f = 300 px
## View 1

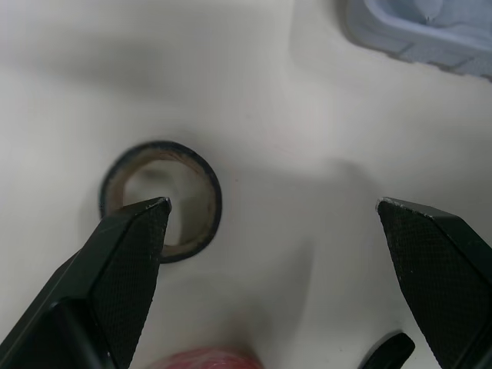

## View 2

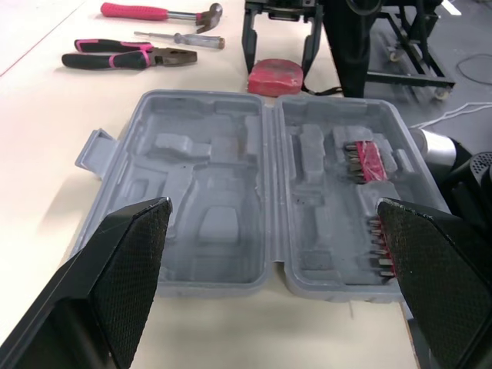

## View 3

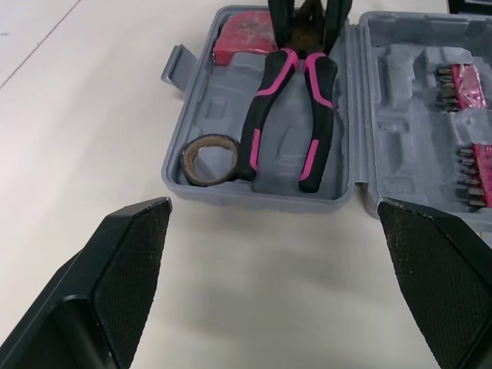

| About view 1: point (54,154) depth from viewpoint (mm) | 105 |
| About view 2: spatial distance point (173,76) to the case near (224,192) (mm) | 194 |
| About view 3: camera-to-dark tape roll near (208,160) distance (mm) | 204 |
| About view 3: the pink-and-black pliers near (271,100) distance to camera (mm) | 202 |
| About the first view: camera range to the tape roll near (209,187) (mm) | 110 |
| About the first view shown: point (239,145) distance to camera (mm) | 116 |
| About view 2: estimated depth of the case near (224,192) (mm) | 234 |
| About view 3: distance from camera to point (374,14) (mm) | 259 |
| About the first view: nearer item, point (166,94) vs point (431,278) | point (431,278) |
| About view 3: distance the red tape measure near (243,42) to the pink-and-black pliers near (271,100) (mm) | 82 |
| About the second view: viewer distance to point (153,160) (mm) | 251 |
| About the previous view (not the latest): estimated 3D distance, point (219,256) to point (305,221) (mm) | 65 |
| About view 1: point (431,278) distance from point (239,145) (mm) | 74 |
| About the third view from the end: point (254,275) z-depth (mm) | 112 |
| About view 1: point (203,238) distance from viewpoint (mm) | 107 |
